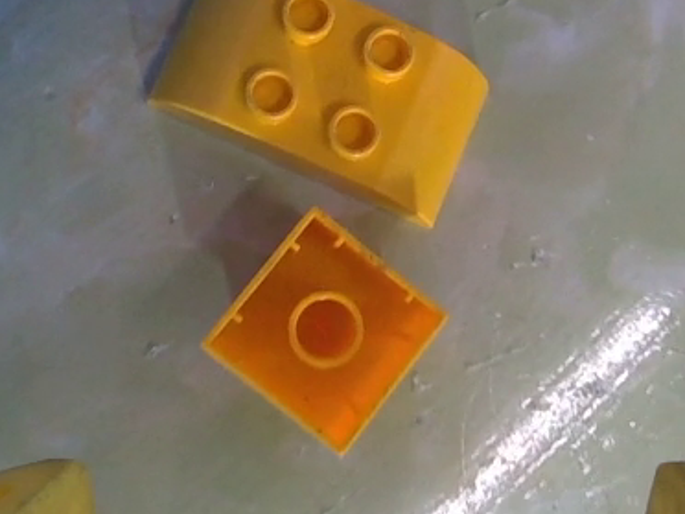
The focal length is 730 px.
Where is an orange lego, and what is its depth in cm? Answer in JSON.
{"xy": [326, 328], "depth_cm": 13.0}
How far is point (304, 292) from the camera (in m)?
0.130
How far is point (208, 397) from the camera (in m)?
0.146
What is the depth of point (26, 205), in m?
0.143
